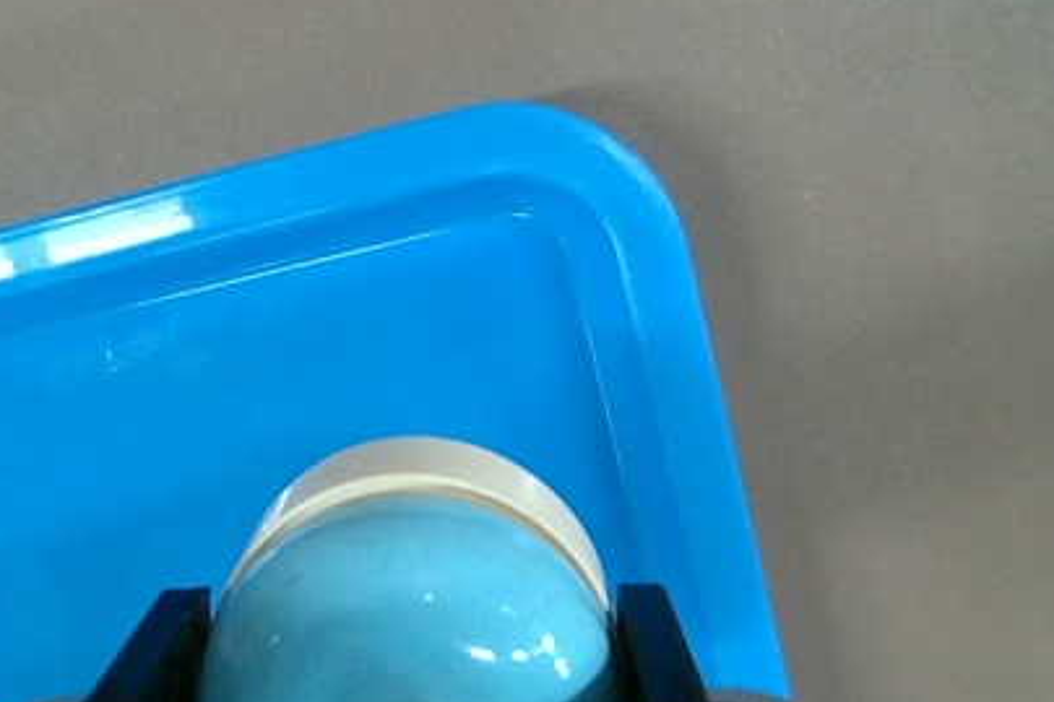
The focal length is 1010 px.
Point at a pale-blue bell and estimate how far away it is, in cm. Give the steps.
Position in the image: (407, 674)
Opposite edges: (204, 659), (615, 659)
Span in pixels = 615 - 204 = 411 px
Real span ≈ 5.5 cm
Distance from the camera = focal length · real span / span in pixels = 1010 · 5.5 / 411 = 13.5 cm
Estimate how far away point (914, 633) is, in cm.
23.5
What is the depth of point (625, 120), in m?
0.227
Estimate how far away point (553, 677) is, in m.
0.129
